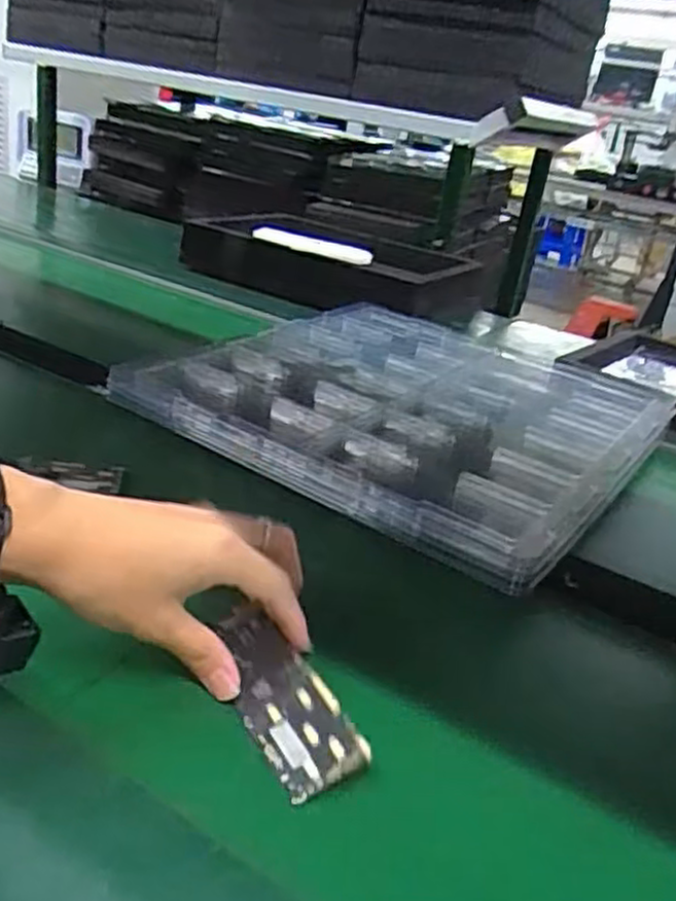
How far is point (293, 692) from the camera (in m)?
0.396
